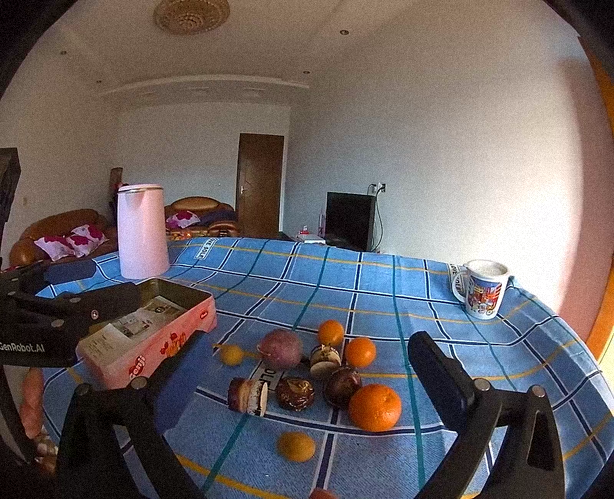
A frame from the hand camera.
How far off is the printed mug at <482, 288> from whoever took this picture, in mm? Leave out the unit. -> 349
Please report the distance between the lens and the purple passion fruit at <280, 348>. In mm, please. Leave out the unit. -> 228
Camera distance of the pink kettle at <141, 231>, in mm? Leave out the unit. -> 431
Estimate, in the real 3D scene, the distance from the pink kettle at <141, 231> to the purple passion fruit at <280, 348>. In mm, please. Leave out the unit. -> 433
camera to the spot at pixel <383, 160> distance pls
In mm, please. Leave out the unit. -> 1705
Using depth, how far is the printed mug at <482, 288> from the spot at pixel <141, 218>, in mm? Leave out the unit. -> 711
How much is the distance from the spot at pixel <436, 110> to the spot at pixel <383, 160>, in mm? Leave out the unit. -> 647
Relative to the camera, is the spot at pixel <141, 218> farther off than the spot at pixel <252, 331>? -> yes
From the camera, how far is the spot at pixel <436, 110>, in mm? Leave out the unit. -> 1117
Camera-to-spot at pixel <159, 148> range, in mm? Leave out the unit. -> 3318
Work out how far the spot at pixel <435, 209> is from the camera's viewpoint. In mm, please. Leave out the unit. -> 1291
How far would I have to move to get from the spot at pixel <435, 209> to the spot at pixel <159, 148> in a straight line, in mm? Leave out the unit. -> 4453
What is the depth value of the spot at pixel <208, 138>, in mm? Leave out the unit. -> 3624
